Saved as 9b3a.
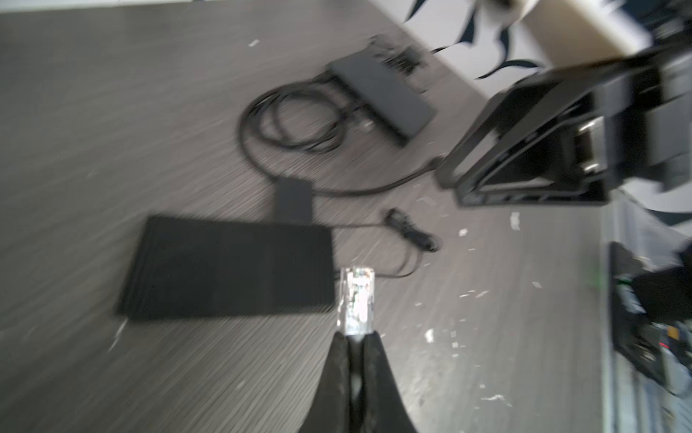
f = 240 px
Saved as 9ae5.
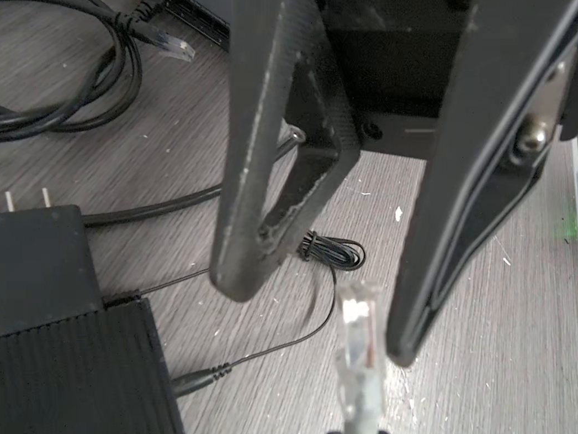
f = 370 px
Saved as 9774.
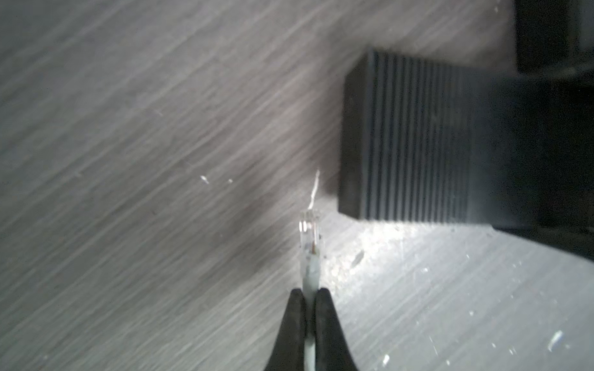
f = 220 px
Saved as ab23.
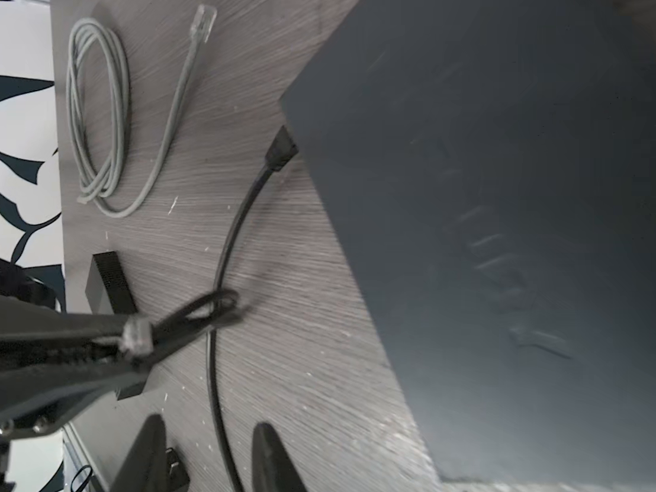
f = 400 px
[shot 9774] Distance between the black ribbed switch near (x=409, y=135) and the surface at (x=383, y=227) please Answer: 2.3 inches.
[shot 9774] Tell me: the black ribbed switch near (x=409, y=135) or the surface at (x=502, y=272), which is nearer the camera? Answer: The black ribbed switch near (x=409, y=135).
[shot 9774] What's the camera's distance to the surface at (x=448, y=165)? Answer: 3.5 inches.
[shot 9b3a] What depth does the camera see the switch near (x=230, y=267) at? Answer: 7.2 inches.
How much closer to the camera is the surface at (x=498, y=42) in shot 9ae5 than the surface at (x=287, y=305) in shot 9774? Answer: 0.8 inches.
